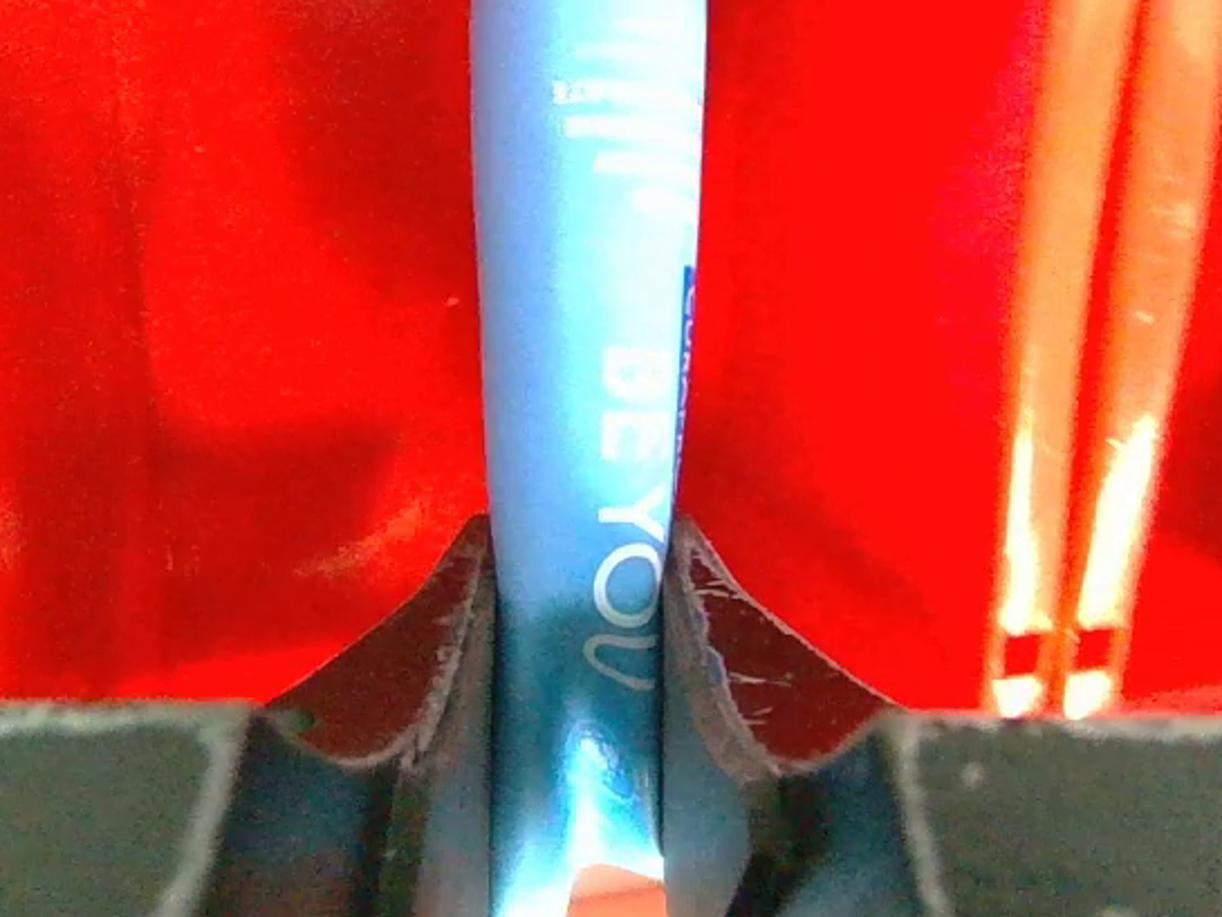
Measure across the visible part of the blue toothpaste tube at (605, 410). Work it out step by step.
Actual size ≈ 2.3 cm
Edge pixels: (485, 410), (680, 410)
Size in the image = 680 − 485 = 195 px
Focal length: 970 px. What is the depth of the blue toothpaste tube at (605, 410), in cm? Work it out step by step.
Distance from the camera = focal length × actual size / size in the image = 970 × 2.3 / 195 = 11.4 cm
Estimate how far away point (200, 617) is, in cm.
16.1
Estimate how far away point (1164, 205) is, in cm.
10.3
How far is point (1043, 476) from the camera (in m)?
0.11
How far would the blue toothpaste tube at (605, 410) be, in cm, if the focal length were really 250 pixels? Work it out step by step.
Distance from the camera = focal length × actual size / size in the image = 250 × 2.3 / 195 = 2.9 cm
